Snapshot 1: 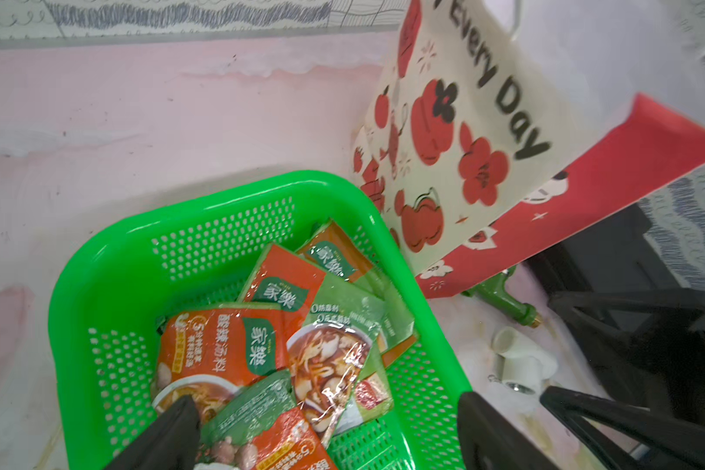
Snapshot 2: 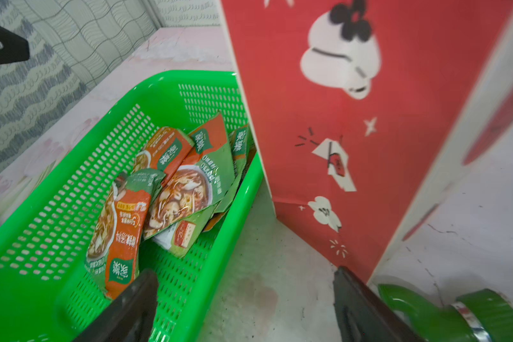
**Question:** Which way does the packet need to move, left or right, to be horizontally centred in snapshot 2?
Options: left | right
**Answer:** right

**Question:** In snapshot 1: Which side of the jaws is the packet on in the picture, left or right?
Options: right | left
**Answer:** left

